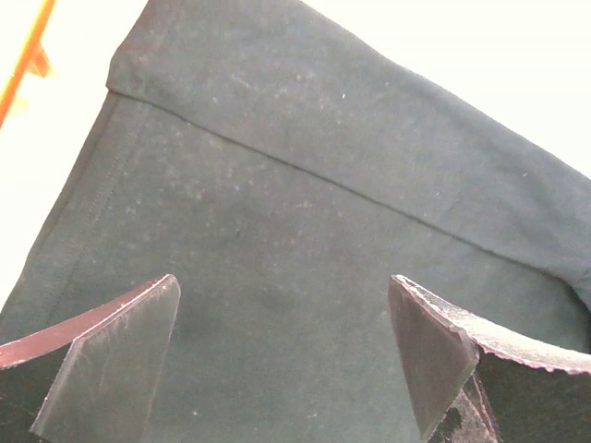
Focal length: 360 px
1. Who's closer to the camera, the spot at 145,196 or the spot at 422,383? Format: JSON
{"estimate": "spot at 422,383"}
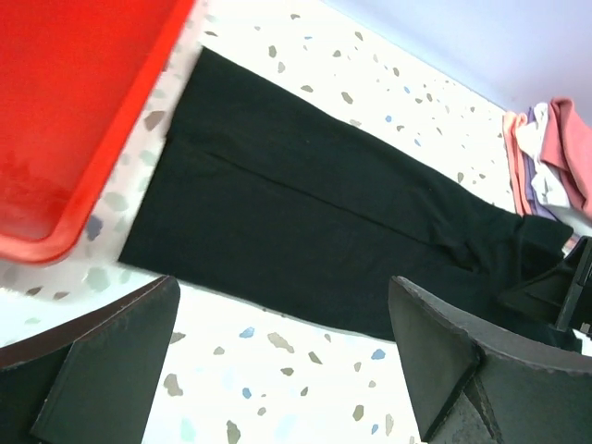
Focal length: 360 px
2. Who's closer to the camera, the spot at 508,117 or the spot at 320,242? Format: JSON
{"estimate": "spot at 320,242"}
